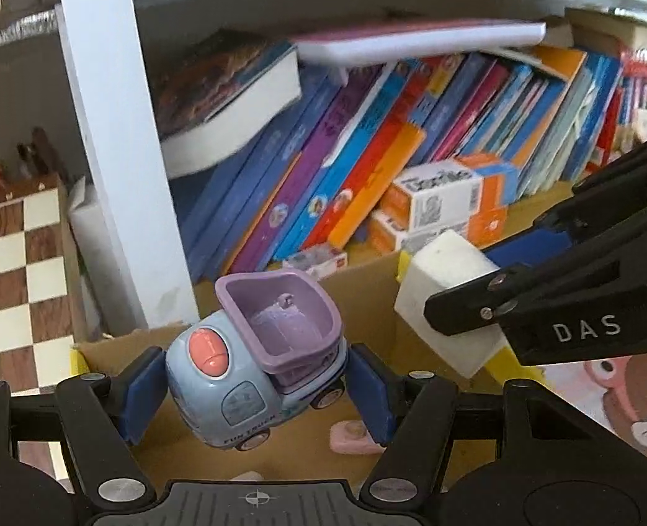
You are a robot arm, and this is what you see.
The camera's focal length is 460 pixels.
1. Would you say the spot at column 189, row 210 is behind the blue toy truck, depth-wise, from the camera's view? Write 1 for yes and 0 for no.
1
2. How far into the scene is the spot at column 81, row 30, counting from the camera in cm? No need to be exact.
20 centimetres
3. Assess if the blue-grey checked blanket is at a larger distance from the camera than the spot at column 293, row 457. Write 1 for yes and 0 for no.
not in the image
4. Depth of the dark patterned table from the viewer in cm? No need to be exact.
no dark patterned table in this image
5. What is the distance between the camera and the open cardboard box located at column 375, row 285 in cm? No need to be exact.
33 centimetres
